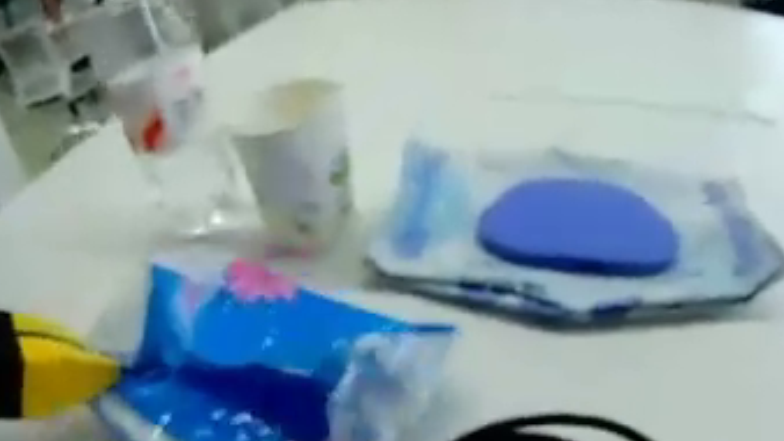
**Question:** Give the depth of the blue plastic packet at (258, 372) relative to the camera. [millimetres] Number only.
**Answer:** 171

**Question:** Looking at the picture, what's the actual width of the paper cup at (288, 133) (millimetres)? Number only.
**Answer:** 53

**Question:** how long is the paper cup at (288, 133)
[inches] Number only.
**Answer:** 3.9

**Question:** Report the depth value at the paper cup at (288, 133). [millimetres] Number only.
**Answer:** 224

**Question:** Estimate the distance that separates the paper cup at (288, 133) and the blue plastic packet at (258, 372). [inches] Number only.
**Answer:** 4.4

